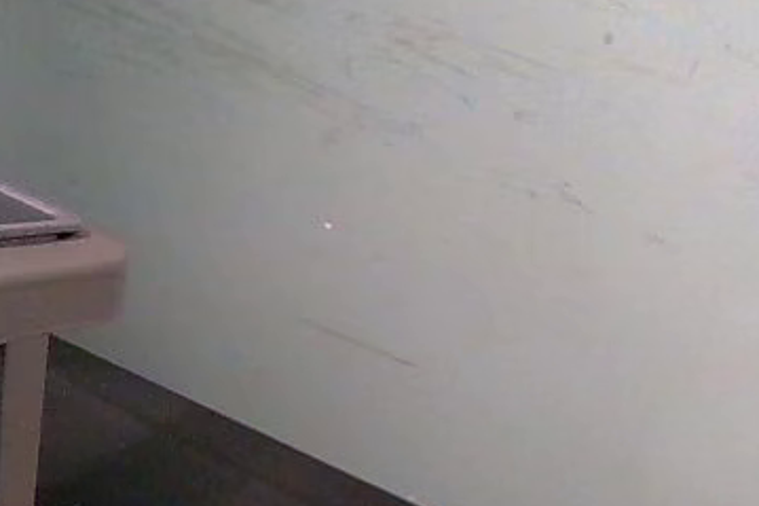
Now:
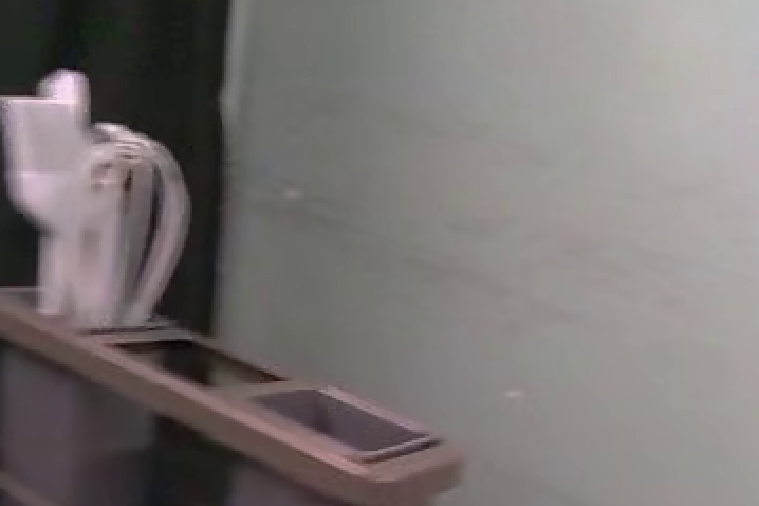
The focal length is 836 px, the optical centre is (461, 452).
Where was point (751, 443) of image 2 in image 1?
[604, 295]
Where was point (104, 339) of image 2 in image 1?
out of view
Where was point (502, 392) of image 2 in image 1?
[314, 222]
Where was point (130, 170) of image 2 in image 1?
out of view
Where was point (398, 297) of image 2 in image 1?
[183, 92]
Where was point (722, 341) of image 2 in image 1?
[578, 170]
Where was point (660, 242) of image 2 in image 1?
[512, 37]
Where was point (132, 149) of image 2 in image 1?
out of view
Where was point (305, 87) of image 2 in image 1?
out of view
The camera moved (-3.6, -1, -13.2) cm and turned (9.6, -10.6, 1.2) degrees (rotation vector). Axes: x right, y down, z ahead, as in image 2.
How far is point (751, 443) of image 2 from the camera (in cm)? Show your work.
Same point in image 1: (604, 295)
Lens distortion: small
With the camera's turn undone = (604, 295) rotated by (-9.6, 10.6, -1.2) degrees = (764, 428)
Shift in y = 428 - 443 = -15 px
Pixels from centre = 428 - 452 = -24 px
Depth = (focal length * move down - pixels from centre * move ahead) / shift = (836 * (-1) - (-24) * (-13.2)) / (-15) = (-836 - 316.8) / (-15) = -1152.8 / (-15) = 76.9 cm
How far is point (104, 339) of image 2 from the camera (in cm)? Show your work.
Same point in image 1: out of view, so can't triangulate
Depth by eye ~ 34.2 cm
